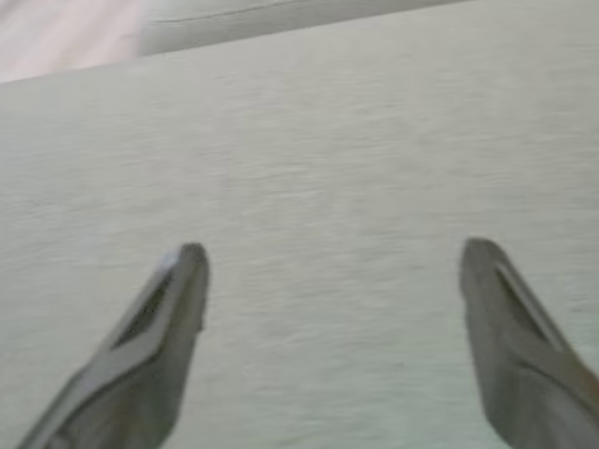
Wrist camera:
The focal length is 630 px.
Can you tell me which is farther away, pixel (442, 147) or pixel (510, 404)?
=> Pixel (442, 147).
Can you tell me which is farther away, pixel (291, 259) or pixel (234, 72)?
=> Pixel (234, 72).
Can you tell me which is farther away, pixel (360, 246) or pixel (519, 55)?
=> Pixel (519, 55).
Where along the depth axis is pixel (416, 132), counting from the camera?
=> 0.247 m.
